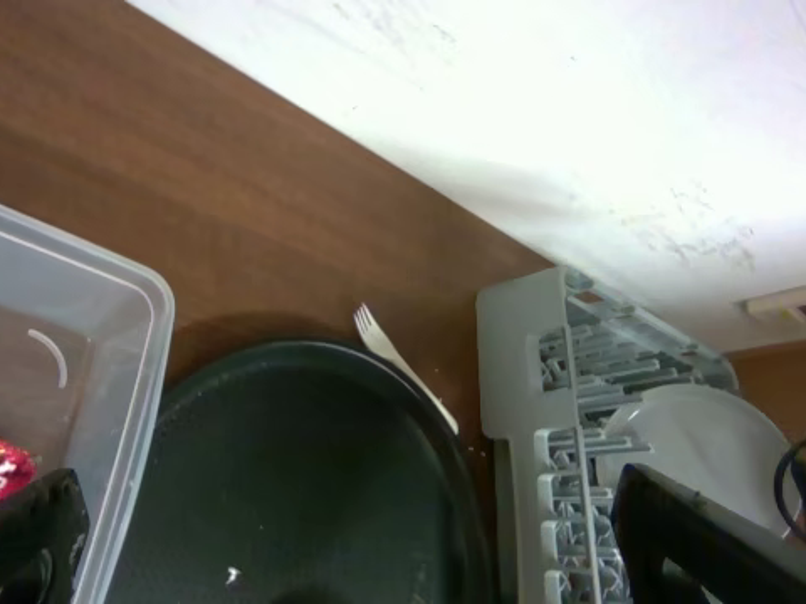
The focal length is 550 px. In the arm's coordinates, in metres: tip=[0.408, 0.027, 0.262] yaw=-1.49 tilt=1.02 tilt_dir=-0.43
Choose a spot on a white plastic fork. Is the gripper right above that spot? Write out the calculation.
White plastic fork: pixel (373, 336)
Where the gripper would land: (38, 510)
Offset right in the picture ≈ 0.243 m
Offset up in the picture ≈ 0.153 m
Picture right, in the arm's axes = (cos(yaw), sin(yaw)) = (cos(-1.49), sin(-1.49)) = (0.081, -0.997)
Picture up, in the arm's axes = (-sin(yaw), cos(yaw)) = (0.997, 0.081)
Move = offset right × picture right + offset up × picture up = 0.243 × (0.081, -0.997) + 0.153 × (0.997, 0.081) = (0.172, -0.230) m
New position = tip + move = (0.408, 0.027) + (0.172, -0.230) = (0.580, -0.203) m
Length of the move = √(0.172² + (-0.230)²) = 0.287 m
Lined up (within 0.02 m)? 0.287 ≥ 0.02, so no
